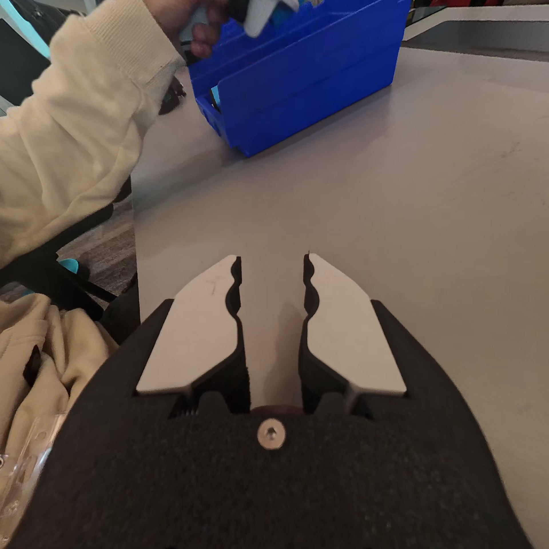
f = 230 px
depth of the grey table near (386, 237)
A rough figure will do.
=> It's roughly 21 centimeters from the lens.
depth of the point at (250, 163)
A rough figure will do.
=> It's roughly 35 centimeters from the lens.
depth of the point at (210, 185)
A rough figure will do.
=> It's roughly 35 centimeters from the lens.
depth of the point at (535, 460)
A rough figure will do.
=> It's roughly 11 centimeters from the lens.
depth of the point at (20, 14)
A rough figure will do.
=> It's roughly 126 centimeters from the lens.
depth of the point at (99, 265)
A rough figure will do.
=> It's roughly 148 centimeters from the lens.
